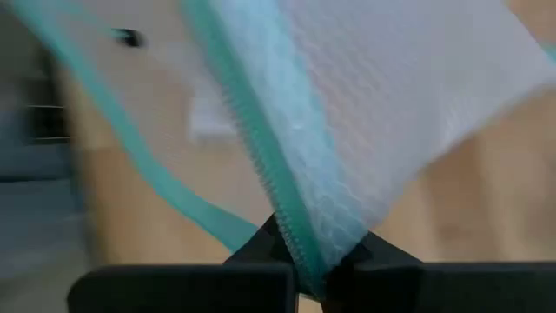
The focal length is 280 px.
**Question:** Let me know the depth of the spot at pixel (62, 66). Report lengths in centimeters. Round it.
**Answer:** 38 cm

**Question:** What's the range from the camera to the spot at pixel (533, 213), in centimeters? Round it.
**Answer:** 20 cm

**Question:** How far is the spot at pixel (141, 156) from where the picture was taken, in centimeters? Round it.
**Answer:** 35 cm

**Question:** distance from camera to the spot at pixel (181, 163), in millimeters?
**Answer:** 320 mm

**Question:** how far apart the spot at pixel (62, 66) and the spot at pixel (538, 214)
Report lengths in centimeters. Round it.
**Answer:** 54 cm

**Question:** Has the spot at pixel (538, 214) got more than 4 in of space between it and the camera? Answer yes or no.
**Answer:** yes

